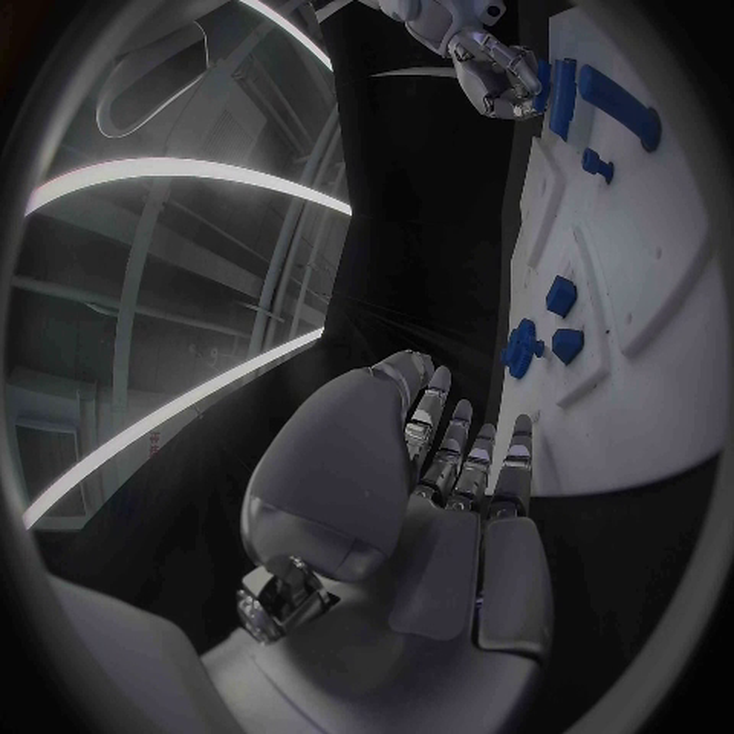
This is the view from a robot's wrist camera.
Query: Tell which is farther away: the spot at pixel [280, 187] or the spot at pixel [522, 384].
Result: The spot at pixel [280, 187]
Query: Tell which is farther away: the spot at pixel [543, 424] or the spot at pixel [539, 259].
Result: The spot at pixel [539, 259]
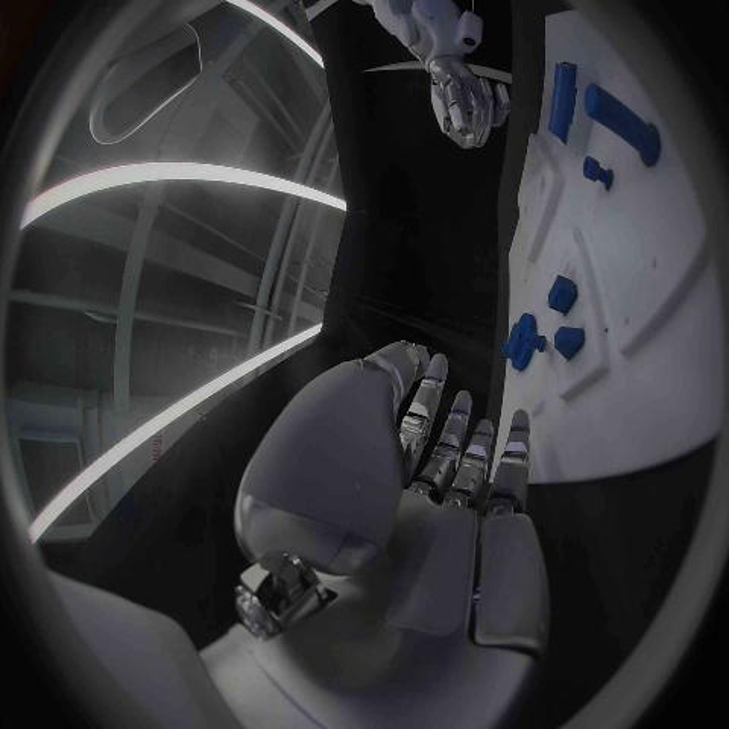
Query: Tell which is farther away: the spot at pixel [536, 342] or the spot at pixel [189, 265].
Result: The spot at pixel [189, 265]
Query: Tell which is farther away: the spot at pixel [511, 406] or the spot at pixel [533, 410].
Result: The spot at pixel [511, 406]
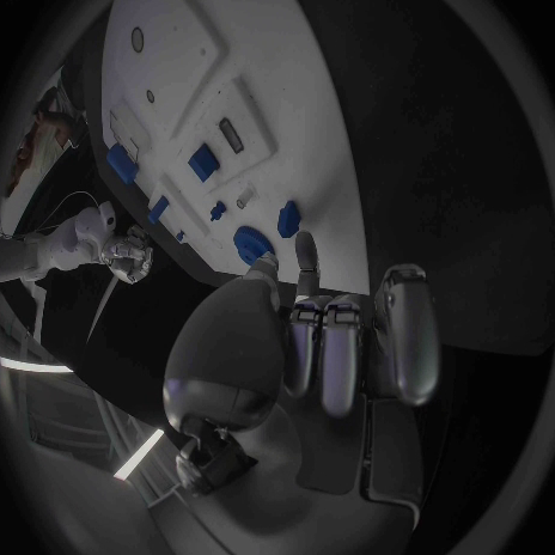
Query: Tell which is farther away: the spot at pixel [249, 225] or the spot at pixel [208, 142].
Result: The spot at pixel [249, 225]
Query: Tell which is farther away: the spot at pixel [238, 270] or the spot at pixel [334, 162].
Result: The spot at pixel [238, 270]
